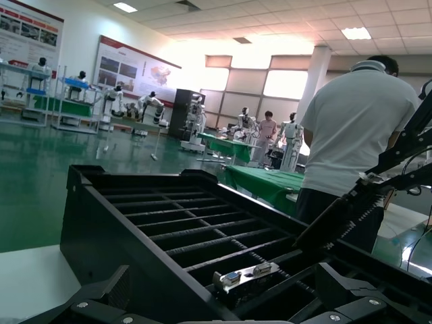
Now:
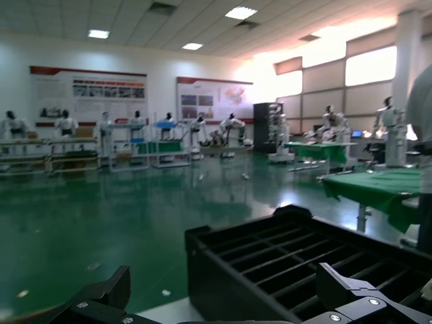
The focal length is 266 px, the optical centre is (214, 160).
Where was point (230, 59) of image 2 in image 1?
[163, 36]
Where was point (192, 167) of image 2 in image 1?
[99, 137]
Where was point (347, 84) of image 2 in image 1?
[264, 93]
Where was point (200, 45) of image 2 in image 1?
[134, 9]
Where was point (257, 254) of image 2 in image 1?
[148, 204]
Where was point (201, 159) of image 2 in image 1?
[110, 131]
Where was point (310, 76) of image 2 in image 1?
[235, 77]
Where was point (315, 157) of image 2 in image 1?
[223, 153]
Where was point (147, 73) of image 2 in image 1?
[65, 18]
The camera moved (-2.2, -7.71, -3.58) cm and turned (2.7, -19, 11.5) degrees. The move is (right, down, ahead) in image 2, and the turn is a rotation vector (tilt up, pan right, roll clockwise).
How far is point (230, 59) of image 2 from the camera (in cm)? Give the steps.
Match in image 1: (163, 36)
Lens distortion: small
Corrected for the turn = (163, 36) rotated by (-2.7, 19, -11.5) degrees = (230, 57)
Parallax in y = 57 - 59 = -2 px, too small to triangulate
Depth ≈ 833.2 cm
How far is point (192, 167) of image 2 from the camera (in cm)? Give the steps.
Match in image 1: (99, 137)
Lens distortion: small
Corrected for the turn = (99, 137) rotated by (-2.7, 19, -11.5) degrees = (192, 164)
Parallax in y = 164 - 167 = -3 px, too small to triangulate
Depth ≈ 658.6 cm
